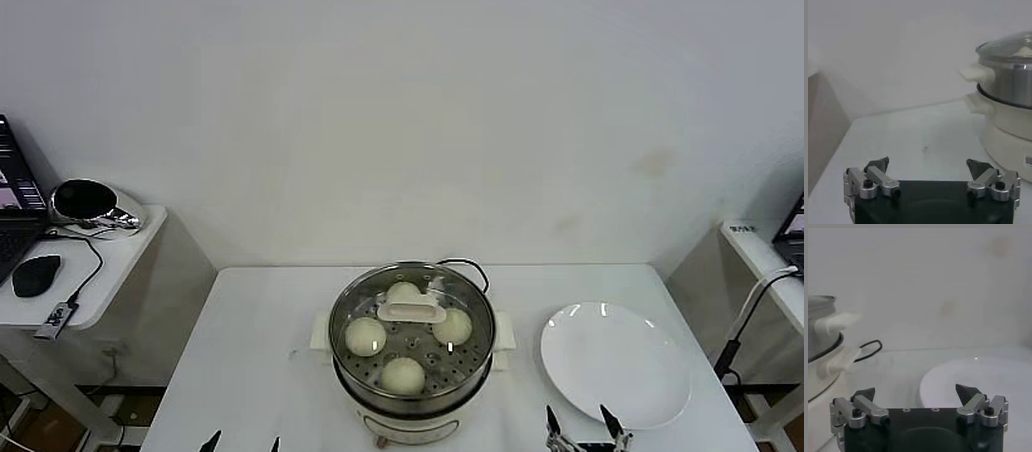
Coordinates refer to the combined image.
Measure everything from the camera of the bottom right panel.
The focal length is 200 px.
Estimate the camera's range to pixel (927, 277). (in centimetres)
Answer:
Approx. 63 cm.
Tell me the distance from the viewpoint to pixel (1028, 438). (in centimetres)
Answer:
Approx. 32 cm.
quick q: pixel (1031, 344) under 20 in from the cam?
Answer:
Nope.
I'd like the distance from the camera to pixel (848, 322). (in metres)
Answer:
Approx. 0.29 m.
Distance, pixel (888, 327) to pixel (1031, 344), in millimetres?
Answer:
Approx. 511 mm.
